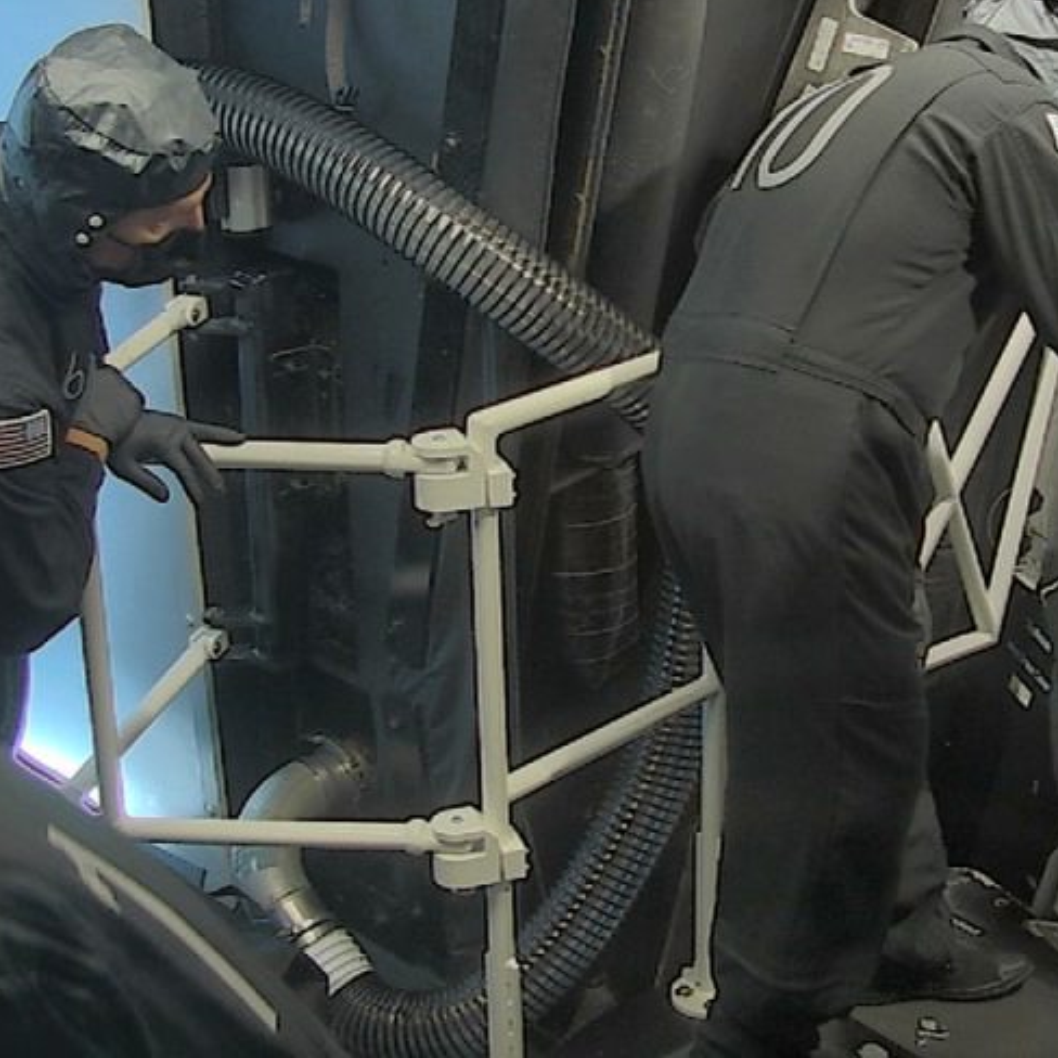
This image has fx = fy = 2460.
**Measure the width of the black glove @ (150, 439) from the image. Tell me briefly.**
Edge to edge, the black glove @ (150, 439) spans 0.4 feet.

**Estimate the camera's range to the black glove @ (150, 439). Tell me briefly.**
The estimated depth of the black glove @ (150, 439) from the camera is 11.6 feet.

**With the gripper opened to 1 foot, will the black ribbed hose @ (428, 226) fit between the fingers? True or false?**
True.

